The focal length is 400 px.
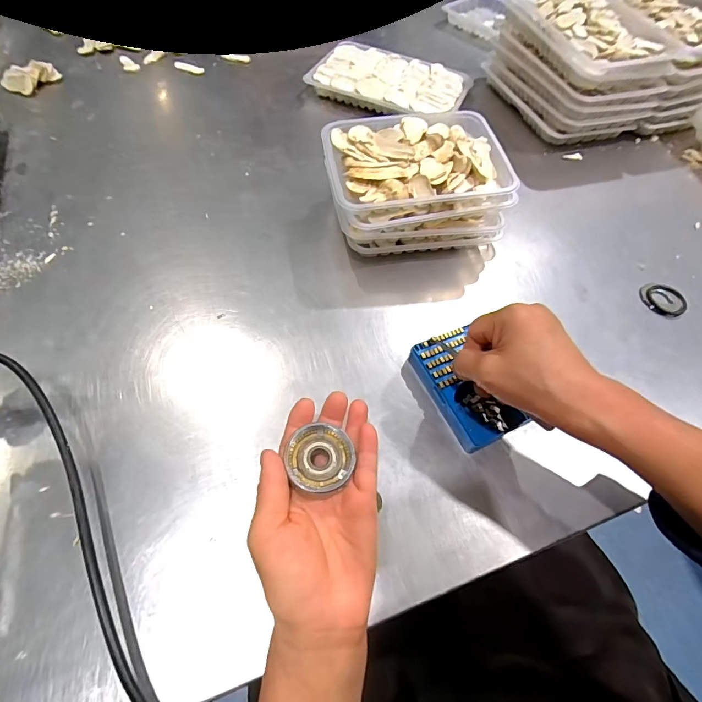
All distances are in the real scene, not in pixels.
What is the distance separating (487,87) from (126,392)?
0.721 metres

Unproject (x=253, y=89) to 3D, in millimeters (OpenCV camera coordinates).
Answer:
(-150, -402, 609)

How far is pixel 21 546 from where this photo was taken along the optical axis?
276 millimetres

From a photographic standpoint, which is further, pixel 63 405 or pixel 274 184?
pixel 274 184

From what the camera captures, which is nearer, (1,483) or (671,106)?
(1,483)

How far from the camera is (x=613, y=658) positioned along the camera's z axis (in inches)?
12.95

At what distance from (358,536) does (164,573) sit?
141mm

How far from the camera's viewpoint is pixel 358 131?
42.7 centimetres

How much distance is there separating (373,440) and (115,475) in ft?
0.657

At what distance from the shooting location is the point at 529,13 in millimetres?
551

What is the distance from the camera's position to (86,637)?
253 mm

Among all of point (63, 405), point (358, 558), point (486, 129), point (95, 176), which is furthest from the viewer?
point (95, 176)

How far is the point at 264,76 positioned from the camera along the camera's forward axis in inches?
25.09

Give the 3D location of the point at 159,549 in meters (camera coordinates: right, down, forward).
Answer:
(-0.136, 0.142, 0.282)

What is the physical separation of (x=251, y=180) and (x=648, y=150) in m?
0.593

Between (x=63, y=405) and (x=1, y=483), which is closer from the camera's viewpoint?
(x=1, y=483)

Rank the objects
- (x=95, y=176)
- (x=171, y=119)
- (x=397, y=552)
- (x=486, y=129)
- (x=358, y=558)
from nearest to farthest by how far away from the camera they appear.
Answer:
(x=358, y=558) < (x=397, y=552) < (x=486, y=129) < (x=95, y=176) < (x=171, y=119)

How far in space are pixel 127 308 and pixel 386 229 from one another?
269 millimetres

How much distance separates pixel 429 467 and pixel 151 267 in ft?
1.113

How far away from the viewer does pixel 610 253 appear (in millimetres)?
469

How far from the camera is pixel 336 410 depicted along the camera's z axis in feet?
0.968

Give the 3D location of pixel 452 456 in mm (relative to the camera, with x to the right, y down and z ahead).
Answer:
(85, 88, 330)

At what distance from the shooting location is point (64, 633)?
0.829ft
